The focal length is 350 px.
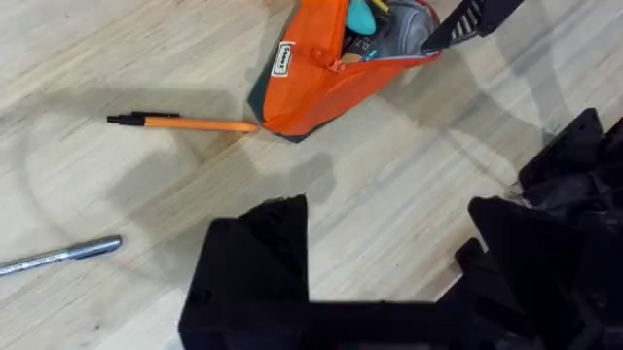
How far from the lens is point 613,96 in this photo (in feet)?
2.090

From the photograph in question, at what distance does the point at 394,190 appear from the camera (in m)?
0.476

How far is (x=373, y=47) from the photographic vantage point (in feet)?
1.319

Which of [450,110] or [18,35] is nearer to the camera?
[18,35]

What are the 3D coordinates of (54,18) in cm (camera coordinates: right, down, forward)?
(-22.8, -14.3, 31.8)

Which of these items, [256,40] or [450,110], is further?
[450,110]

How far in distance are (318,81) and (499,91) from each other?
0.345m

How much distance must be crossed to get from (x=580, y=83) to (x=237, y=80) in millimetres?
581

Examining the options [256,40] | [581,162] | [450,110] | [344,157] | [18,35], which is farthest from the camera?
[581,162]

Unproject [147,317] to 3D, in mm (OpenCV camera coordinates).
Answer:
(-169, 146, 372)

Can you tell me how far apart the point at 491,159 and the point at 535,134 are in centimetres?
10.3

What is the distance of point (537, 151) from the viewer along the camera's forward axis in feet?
1.889

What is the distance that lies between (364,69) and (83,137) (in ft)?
0.891

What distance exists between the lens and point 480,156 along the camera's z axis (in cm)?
52.9

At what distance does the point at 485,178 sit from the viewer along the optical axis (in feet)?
1.763

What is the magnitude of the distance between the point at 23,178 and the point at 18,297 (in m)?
0.111

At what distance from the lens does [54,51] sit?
32.0 centimetres

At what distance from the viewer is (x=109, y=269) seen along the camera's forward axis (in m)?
0.354

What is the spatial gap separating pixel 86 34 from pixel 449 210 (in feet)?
1.596

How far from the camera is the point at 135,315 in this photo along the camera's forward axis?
14.45 inches

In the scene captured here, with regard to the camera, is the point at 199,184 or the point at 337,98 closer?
the point at 337,98

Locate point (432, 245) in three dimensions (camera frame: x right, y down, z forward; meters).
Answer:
(0.178, 0.097, 0.510)

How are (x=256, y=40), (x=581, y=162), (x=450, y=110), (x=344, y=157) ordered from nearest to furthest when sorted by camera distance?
1. (x=256, y=40)
2. (x=344, y=157)
3. (x=450, y=110)
4. (x=581, y=162)
